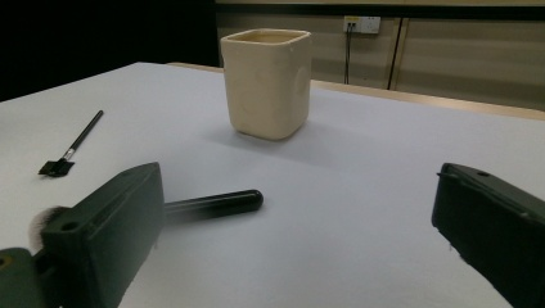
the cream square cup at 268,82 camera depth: 28 centimetres
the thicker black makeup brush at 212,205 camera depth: 22 centimetres
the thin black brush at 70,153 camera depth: 31 centimetres
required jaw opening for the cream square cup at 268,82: 10 centimetres
